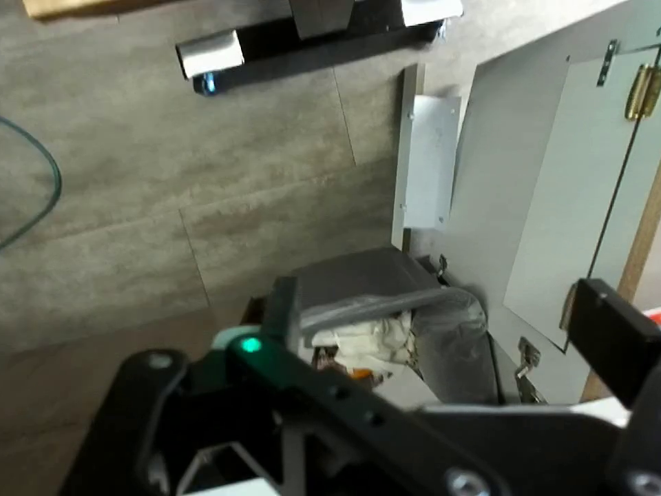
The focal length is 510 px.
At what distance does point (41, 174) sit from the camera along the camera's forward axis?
1301 mm

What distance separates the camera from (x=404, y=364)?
1.023 meters

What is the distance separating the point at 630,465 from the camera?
0.233 ft

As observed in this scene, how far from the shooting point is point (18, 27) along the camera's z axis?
47.57 inches

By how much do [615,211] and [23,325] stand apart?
1.481 m

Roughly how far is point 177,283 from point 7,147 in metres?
0.535

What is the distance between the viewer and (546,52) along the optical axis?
30.69 inches

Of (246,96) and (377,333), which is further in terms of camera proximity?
(246,96)

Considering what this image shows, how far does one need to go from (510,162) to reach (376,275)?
1.208ft

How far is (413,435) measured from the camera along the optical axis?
0.079 meters

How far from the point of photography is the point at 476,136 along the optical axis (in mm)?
1059

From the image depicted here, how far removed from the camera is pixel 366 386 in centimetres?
104.1

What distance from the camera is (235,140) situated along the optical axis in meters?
1.295

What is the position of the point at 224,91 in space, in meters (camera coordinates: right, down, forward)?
(-0.264, -0.390, 1.264)

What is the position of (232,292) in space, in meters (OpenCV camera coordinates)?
(-0.272, 0.124, 1.407)

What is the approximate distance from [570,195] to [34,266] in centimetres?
132.9

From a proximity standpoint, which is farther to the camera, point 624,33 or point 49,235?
point 49,235

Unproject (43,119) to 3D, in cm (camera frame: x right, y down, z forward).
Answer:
(-71.0, -31.8, 126.4)

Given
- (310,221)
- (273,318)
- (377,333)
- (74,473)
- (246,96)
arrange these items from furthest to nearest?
(310,221) → (246,96) → (377,333) → (273,318) → (74,473)

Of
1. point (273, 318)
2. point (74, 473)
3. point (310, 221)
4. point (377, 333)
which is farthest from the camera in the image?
point (310, 221)

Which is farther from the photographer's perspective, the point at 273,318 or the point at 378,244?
the point at 378,244

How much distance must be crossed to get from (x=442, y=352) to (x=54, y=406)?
2.360 feet

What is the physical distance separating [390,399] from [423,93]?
76.0 cm
